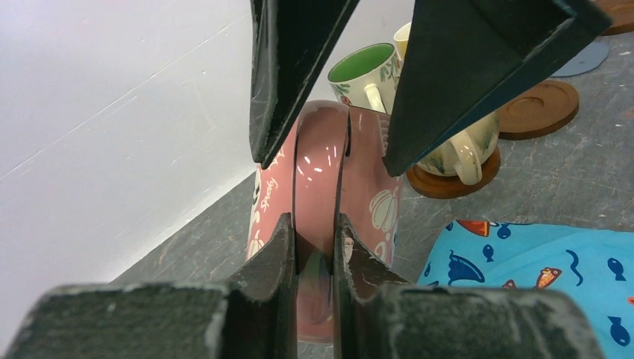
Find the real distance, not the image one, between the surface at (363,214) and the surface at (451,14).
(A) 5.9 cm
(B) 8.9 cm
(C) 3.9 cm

B

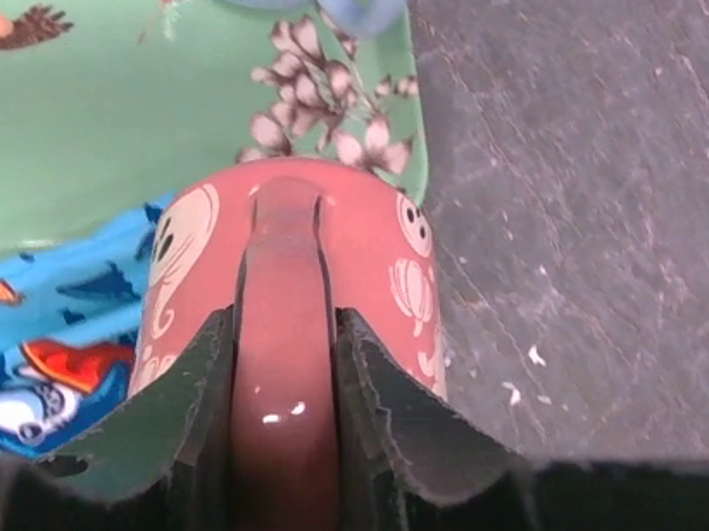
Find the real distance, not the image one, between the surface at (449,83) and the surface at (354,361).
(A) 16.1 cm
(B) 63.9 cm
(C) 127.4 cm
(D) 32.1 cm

D

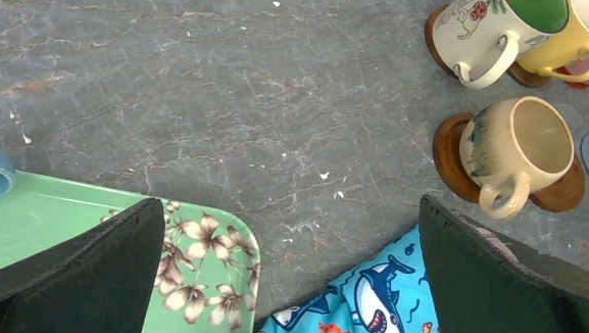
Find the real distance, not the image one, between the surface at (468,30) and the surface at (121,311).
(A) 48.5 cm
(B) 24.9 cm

A

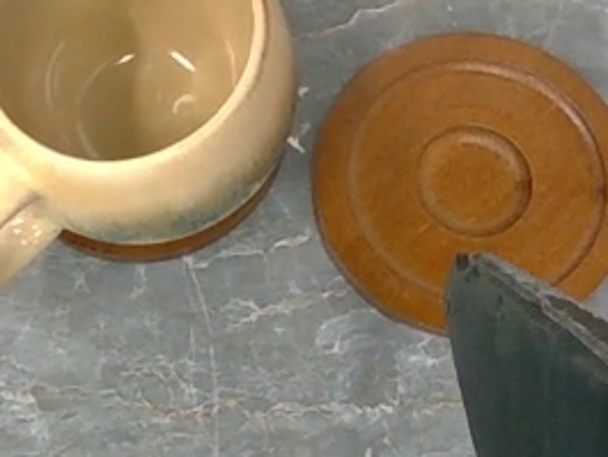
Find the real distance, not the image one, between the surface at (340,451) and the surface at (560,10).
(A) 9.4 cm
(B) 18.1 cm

B

